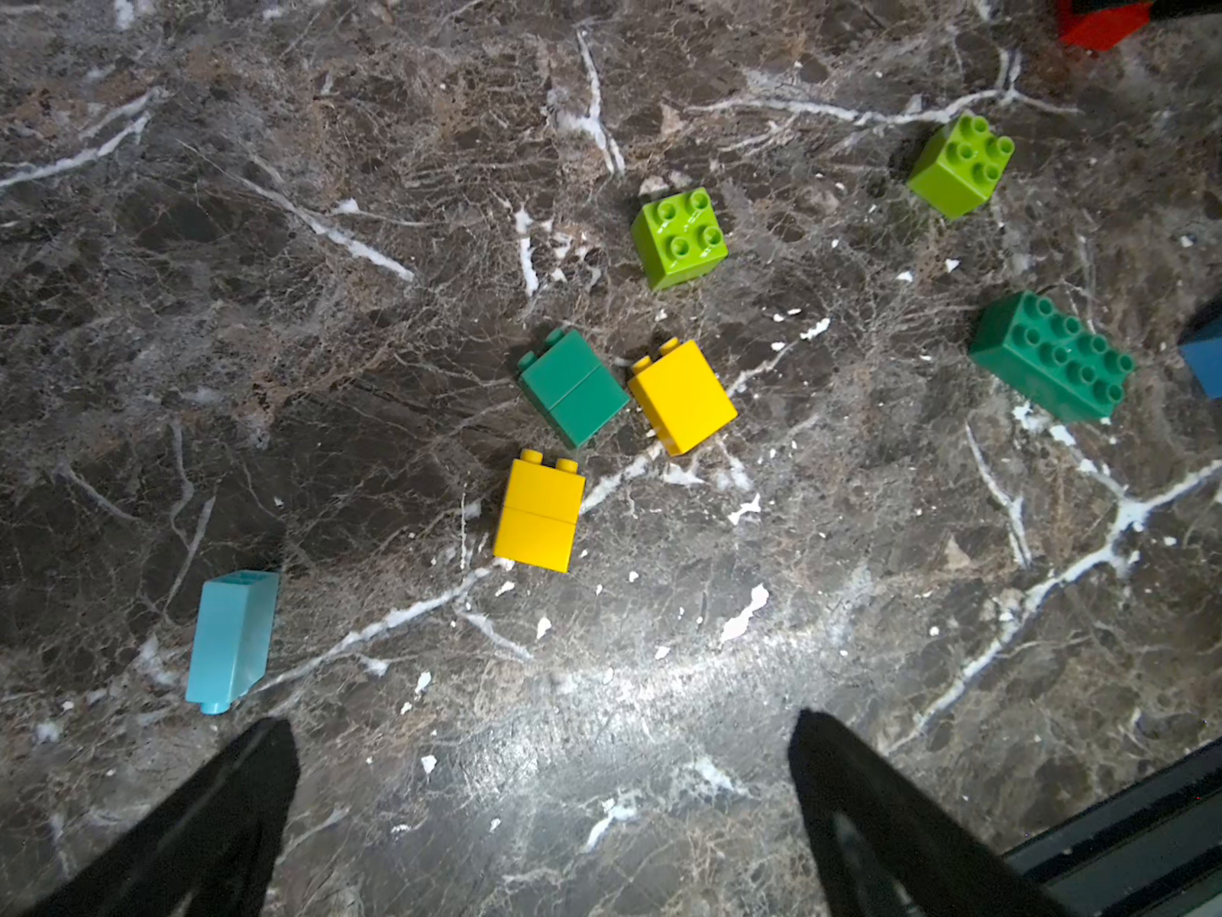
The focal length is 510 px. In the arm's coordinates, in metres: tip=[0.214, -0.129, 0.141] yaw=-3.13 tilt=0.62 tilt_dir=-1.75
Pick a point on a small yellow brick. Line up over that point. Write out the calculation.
Small yellow brick: pixel (683, 399)
Going straight down, the gripper lands at: (495, 612)
Error right in the image ≈ 0.080 m
Error up in the image ≈ 0.086 m
Image right, in the arm's axes = (cos(yaw), sin(yaw)) = (cos(-3.13), sin(-3.13)) = (-1.000, -0.012)
Image up, in the arm's axes = (-sin(yaw), cos(yaw)) = (0.012, -1.000)
Move = error right · image right + error up · image up = 0.080 · (-1.000, -0.012) + 0.086 · (0.012, -1.000) = (-0.079, -0.087) m
Goal = tip + move = (0.214, -0.129) + (-0.079, -0.087) = (0.135, -0.216) m
Distance to move = √((-0.079)² + (-0.087)²) = 0.118 m
Lined up before the move (within 0.02 m)? 0.118 ≥ 0.02, so no
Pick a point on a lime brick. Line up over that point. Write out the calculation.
Lime brick: pixel (963, 160)
Going straight down, the gripper lands at: (495, 612)
Error right in the image ≈ 0.222 m
Error up in the image ≈ 0.196 m
Image right, in the arm's axes = (cos(yaw), sin(yaw)) = (cos(-3.13), sin(-3.13)) = (-1.000, -0.012)
Image up, in the arm's axes = (-sin(yaw), cos(yaw)) = (0.012, -1.000)
Move = error right · image right + error up · image up = 0.222 · (-1.000, -0.012) + 0.196 · (0.012, -1.000) = (-0.220, -0.199) m
Goal = tip + move = (0.214, -0.129) + (-0.220, -0.199) = (-0.006, -0.328) m
Distance to move = √((-0.220)² + (-0.199)²) = 0.297 m
Lined up before the move (within 0.02 m)? 0.297 ≥ 0.02, so no
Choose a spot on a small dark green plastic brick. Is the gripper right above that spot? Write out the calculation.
Small dark green plastic brick: pixel (1060, 364)
Going straight down, the gripper lands at: (495, 612)
Error right in the image ≈ 0.265 m
Error up in the image ≈ 0.104 m
Image right, in the arm's axes = (cos(yaw), sin(yaw)) = (cos(-3.13), sin(-3.13)) = (-1.000, -0.012)
Image up, in the arm's axes = (-sin(yaw), cos(yaw)) = (0.012, -1.000)
Move = error right · image right + error up · image up = 0.265 · (-1.000, -0.012) + 0.104 · (0.012, -1.000) = (-0.264, -0.107) m
Goal = tip + move = (0.214, -0.129) + (-0.264, -0.107) = (-0.050, -0.236) m
Distance to move = √((-0.264)² + (-0.107)²) = 0.285 m
Lined up (within 0.02 m)? 0.285 ≥ 0.02, so no
